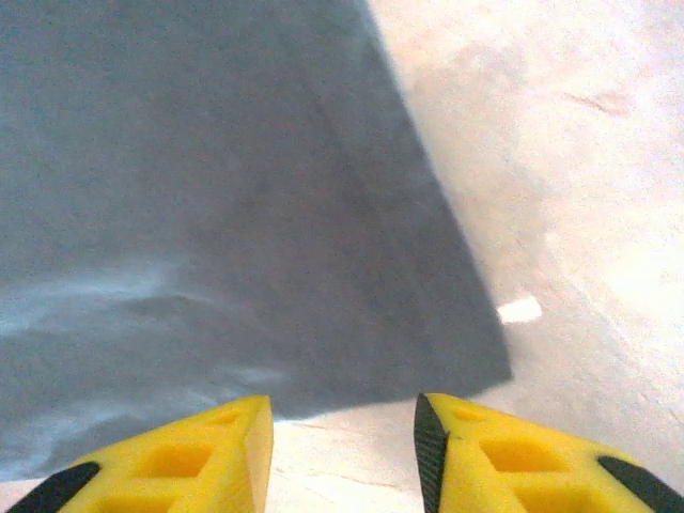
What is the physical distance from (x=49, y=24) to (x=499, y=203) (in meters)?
0.151

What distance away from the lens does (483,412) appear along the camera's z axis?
0.079 metres

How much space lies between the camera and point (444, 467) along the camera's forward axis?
70mm

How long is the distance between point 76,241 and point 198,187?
61mm

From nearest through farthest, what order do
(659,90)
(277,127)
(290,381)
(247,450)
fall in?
(247,450), (659,90), (277,127), (290,381)

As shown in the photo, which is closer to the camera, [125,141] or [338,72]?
[338,72]

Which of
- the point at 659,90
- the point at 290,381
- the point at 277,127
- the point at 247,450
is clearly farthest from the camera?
the point at 290,381

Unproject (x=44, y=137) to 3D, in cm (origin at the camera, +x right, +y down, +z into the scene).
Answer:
(-10.5, -4.3, 14.9)

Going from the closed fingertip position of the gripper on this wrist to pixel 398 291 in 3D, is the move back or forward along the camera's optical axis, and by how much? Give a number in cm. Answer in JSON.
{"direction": "forward", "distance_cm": 4.1}

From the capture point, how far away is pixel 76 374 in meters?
0.190

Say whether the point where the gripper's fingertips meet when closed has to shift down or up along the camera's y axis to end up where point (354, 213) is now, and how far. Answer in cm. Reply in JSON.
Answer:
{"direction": "up", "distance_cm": 4.9}

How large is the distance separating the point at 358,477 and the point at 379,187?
11.7 cm

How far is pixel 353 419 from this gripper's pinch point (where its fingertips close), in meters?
0.070

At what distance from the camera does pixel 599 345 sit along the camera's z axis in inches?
4.87

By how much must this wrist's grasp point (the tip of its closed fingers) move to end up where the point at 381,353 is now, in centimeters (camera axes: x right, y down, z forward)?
(1.4, -0.2, 5.1)

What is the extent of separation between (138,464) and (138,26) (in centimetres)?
12.3

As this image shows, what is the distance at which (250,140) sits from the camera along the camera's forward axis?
13.0 cm

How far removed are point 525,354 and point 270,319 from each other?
0.085m

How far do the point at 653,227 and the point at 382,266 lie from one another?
7.4 cm

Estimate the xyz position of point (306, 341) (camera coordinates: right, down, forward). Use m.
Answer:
(-0.011, 0.030, 0.150)

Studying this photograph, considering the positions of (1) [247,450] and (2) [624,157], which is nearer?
(1) [247,450]

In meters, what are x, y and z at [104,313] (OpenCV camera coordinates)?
(-0.096, 0.023, 0.171)

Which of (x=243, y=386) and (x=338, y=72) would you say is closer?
(x=338, y=72)

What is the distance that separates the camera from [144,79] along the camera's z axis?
0.132 m

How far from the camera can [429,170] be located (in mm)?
119

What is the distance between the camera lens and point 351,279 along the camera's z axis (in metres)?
0.137

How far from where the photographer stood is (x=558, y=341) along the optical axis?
0.127 m
